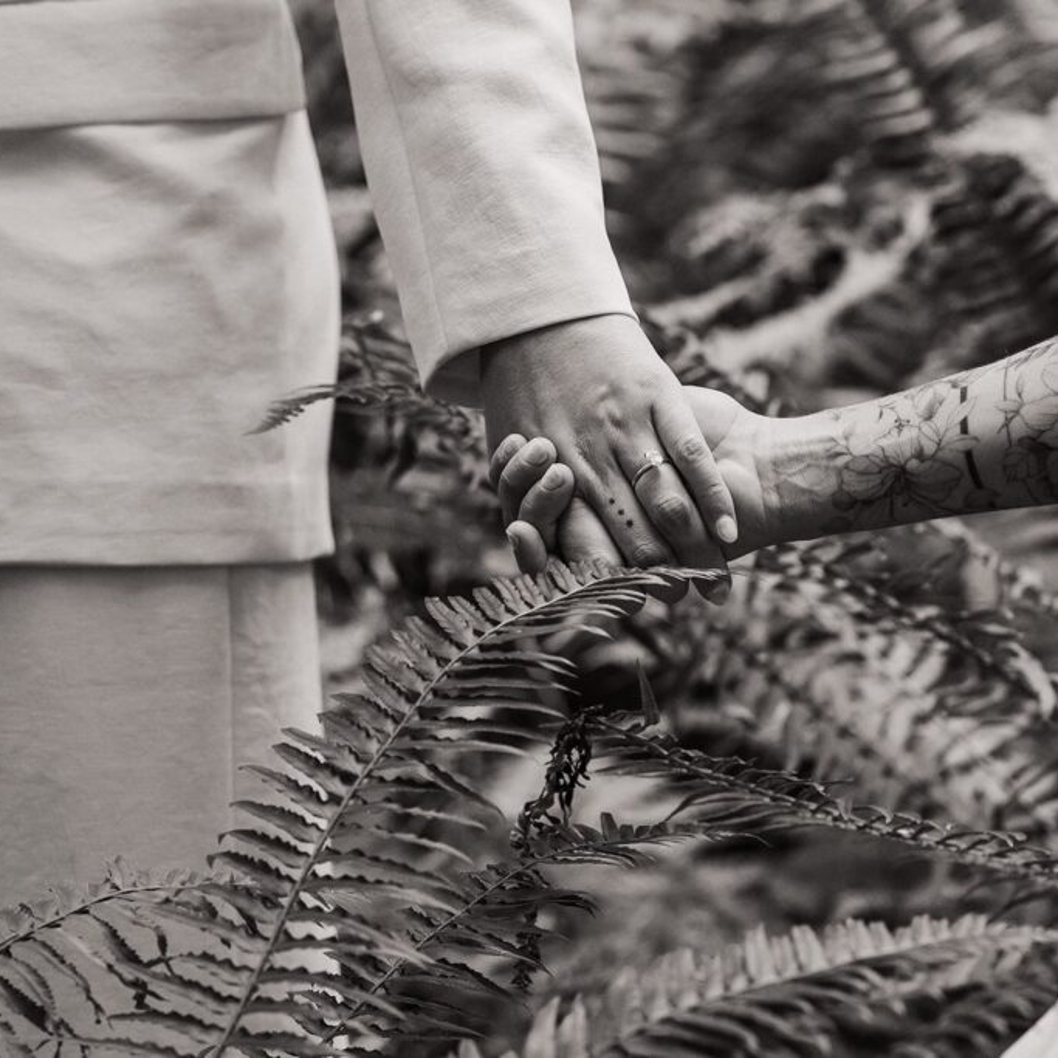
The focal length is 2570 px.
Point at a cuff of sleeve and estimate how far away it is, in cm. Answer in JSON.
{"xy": [463, 357], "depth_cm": 142.2}
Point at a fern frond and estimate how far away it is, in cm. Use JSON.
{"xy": [817, 804], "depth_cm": 113.4}
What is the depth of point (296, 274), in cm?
143.3
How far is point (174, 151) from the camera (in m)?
1.377
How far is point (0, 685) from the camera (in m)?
1.389
